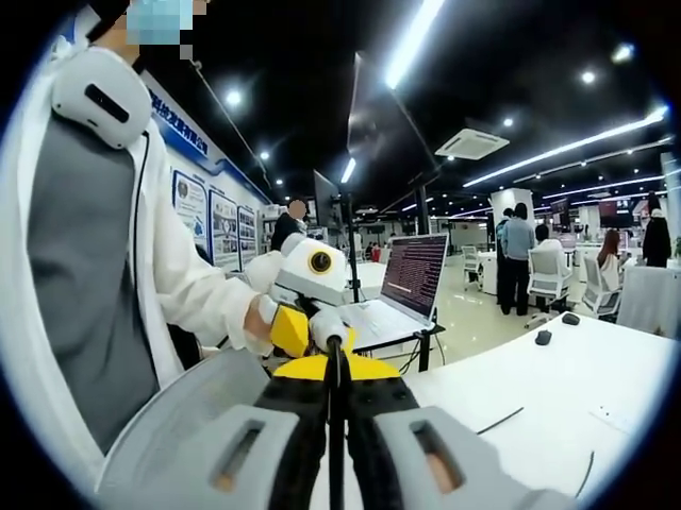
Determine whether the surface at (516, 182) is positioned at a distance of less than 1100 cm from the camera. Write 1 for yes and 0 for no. 1
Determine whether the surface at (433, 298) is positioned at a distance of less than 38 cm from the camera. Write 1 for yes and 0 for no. 0
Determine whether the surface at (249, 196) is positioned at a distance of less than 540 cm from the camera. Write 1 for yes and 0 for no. 1
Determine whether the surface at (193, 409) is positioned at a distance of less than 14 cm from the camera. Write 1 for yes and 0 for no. 0
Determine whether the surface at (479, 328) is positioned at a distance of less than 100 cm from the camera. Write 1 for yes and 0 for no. 0
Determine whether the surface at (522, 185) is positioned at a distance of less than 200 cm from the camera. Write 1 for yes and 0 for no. 0
